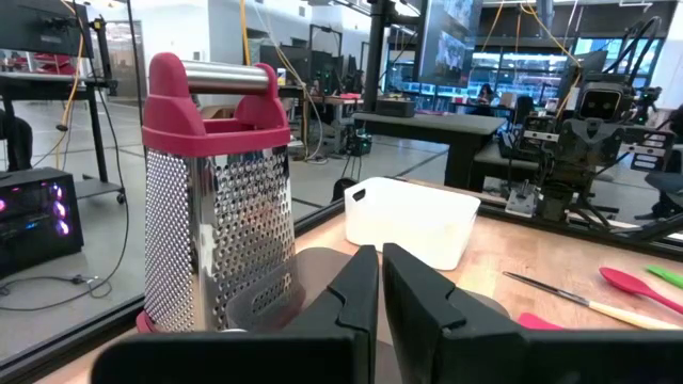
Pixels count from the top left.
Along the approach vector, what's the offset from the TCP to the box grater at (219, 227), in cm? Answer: 15.0
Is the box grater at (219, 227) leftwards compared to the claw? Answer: yes
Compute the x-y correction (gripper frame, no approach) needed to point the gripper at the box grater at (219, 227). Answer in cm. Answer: left 10.9 / down 6.1
